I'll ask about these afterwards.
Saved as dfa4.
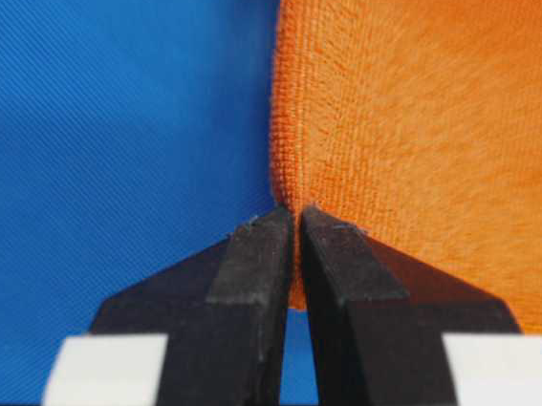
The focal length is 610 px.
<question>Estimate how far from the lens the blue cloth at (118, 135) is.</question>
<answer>Roughly 0.183 m.</answer>
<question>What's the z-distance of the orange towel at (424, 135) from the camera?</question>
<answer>The camera is 0.186 m from the orange towel at (424, 135).</answer>
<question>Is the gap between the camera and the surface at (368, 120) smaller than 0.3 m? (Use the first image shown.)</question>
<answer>Yes</answer>
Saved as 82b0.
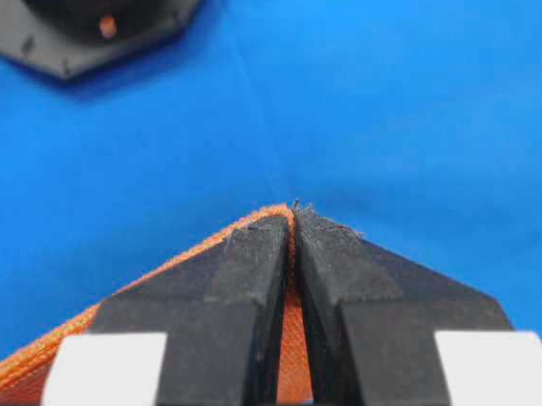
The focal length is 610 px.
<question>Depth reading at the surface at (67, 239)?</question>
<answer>I'd say 0.358 m.</answer>
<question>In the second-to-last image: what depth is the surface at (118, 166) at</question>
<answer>Estimated at 0.184 m.</answer>
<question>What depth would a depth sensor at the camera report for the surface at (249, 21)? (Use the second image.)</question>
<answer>0.392 m or so.</answer>
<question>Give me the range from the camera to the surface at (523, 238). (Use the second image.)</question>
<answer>It's about 0.294 m away.</answer>
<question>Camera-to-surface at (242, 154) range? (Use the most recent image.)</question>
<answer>Depth: 0.353 m.</answer>
